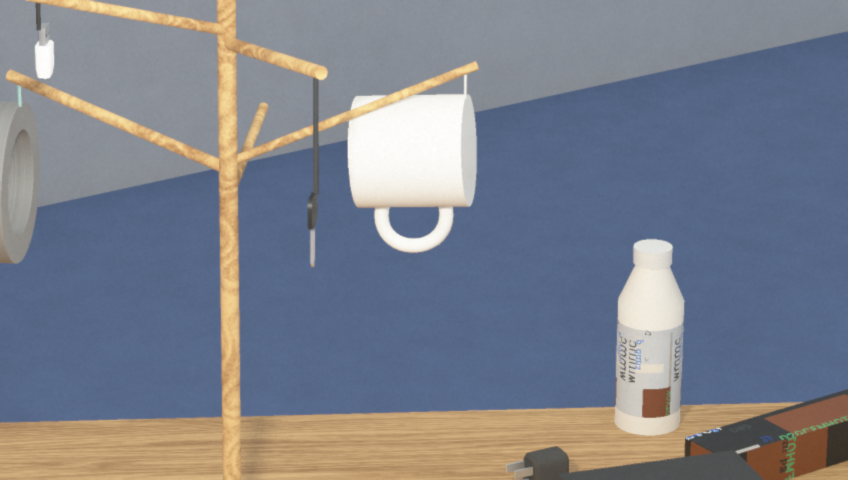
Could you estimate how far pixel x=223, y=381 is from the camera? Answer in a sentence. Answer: It's about 2.53 meters away.
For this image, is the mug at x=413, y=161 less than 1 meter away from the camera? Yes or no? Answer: no
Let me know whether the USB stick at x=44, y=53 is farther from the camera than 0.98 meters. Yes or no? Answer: yes
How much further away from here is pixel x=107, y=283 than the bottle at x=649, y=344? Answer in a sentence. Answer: That's about 1.98 meters.
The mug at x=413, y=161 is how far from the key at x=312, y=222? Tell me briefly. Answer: Approximately 0.14 meters.
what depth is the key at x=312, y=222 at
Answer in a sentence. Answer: It's about 2.36 meters away.
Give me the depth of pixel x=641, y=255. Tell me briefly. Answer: Looks like 2.78 meters.
